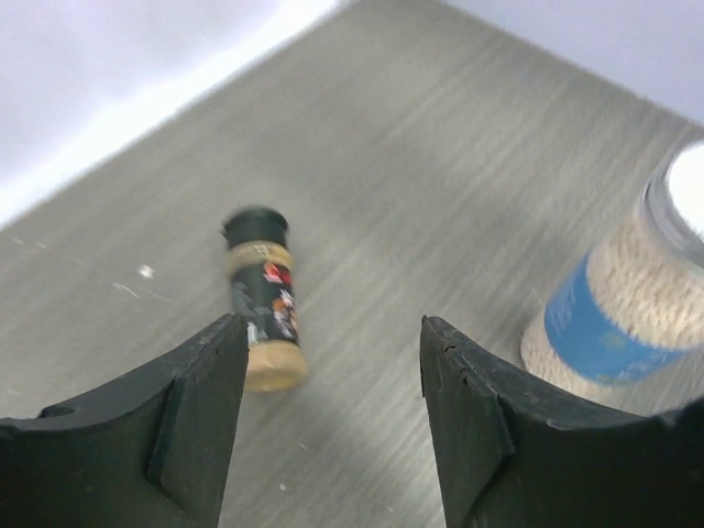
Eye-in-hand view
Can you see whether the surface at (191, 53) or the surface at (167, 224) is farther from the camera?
Looks like the surface at (191, 53).

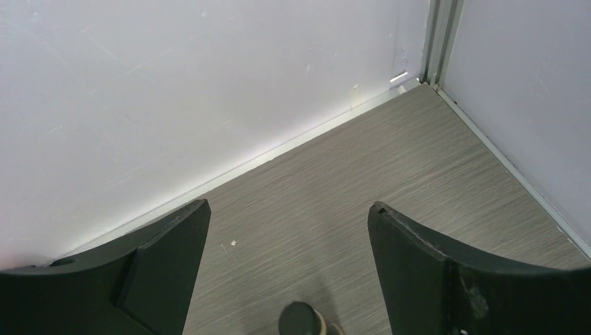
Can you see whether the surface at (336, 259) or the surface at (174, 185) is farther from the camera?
Looks like the surface at (174, 185).

